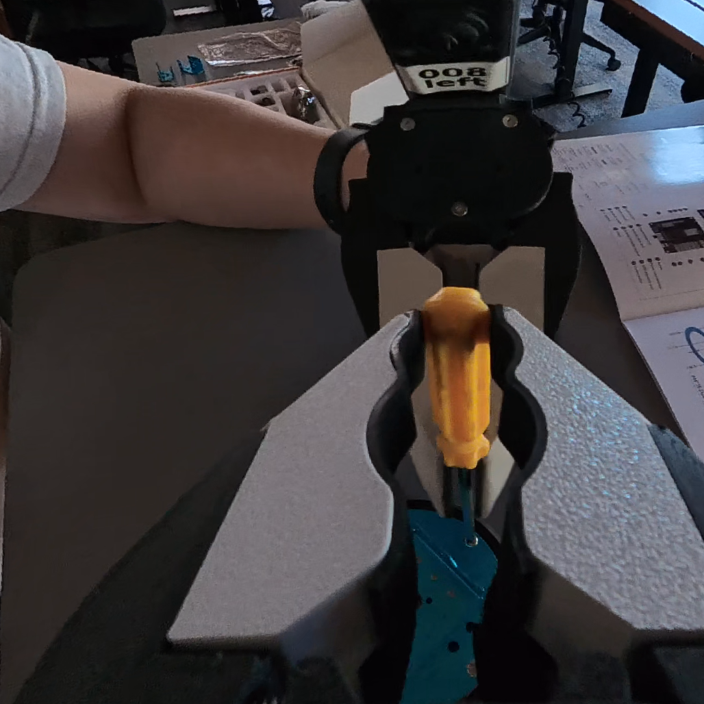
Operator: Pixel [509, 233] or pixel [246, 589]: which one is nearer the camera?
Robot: pixel [246, 589]
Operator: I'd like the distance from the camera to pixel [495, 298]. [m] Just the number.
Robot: 0.20
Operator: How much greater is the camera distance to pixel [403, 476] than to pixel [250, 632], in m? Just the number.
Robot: 0.22
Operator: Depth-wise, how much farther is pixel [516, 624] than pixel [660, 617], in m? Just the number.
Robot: 0.16
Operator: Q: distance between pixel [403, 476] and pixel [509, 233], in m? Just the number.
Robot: 0.14
